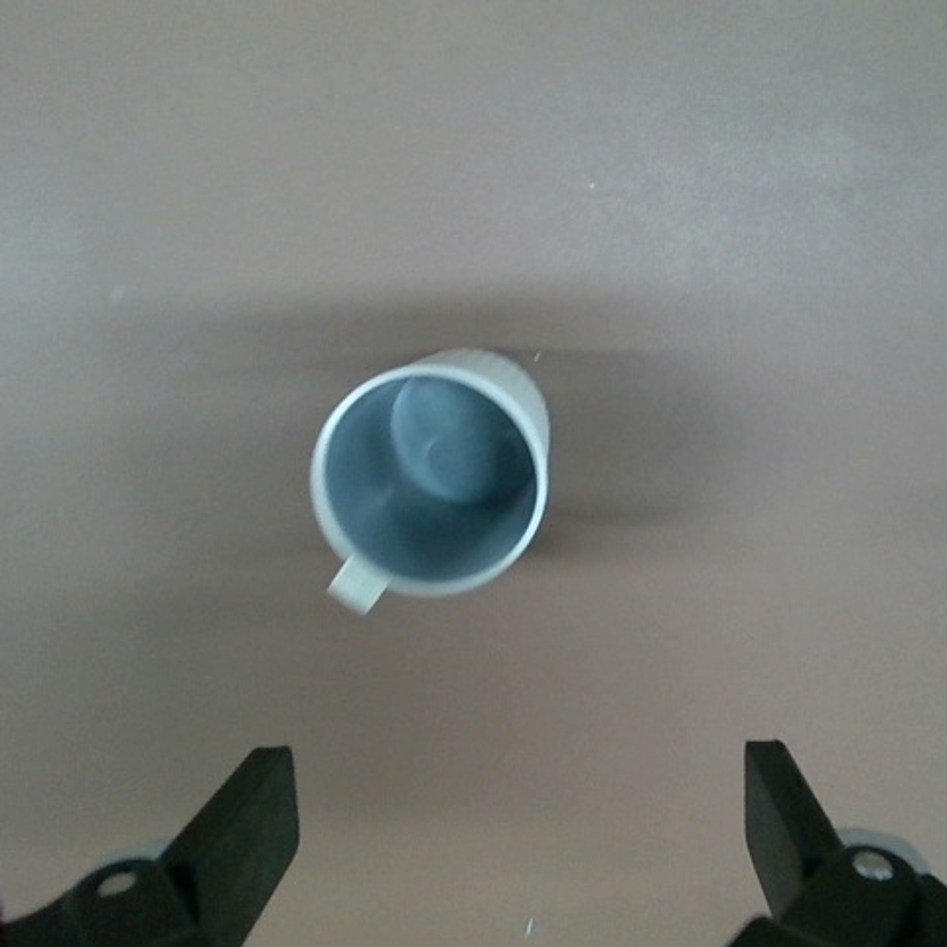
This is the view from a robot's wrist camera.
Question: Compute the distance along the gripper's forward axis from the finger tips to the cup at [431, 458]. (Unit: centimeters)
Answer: 21.2 cm

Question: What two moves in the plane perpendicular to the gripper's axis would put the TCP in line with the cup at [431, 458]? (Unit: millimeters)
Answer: left by 56 mm, up by 44 mm

